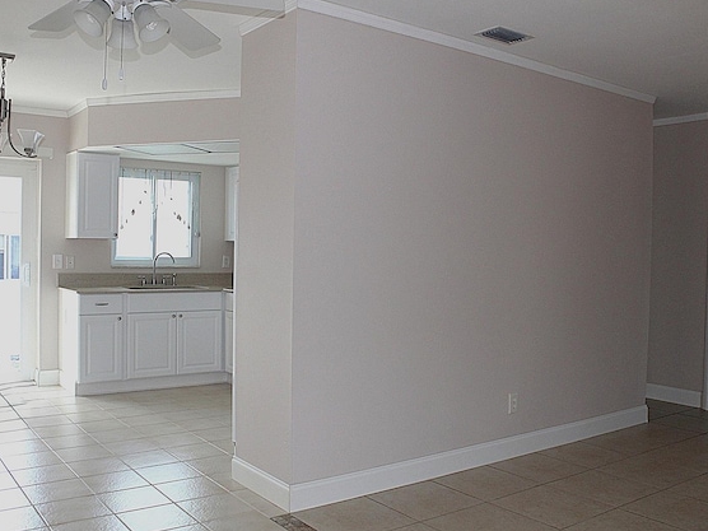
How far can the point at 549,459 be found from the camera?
451 cm

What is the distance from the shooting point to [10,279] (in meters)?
6.54

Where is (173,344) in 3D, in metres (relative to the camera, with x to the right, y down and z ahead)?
(-1.66, 0.73, 6.67)

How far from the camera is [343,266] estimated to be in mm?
3693

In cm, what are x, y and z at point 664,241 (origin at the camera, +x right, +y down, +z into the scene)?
(271, -21, 634)

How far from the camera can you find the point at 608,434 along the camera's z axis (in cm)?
513

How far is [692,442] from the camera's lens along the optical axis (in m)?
4.97

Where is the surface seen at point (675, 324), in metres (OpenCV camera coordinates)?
(2.78, 0.51, 6.27)

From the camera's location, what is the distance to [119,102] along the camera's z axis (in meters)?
6.06

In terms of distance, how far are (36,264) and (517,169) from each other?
178 inches

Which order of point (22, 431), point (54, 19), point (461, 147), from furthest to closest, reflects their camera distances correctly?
point (22, 431), point (461, 147), point (54, 19)

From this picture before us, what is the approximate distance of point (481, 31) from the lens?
3922mm

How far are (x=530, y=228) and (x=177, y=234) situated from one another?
4123 millimetres

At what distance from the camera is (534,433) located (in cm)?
467

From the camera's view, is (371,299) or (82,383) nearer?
(371,299)

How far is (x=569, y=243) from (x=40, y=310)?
185 inches

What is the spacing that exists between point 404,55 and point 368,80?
30 cm

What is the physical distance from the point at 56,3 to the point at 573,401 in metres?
3.97

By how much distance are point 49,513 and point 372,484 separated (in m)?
1.60

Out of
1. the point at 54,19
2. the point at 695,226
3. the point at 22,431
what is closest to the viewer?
the point at 54,19

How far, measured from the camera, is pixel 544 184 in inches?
186

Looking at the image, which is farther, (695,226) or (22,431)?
(695,226)

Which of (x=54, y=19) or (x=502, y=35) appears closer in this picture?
(x=54, y=19)
